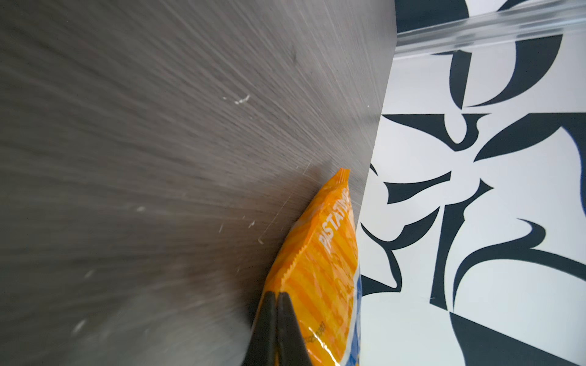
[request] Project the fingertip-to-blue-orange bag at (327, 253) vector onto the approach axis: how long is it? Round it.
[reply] 0.04m
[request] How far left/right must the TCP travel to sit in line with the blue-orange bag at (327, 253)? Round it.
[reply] Right: 0.03m
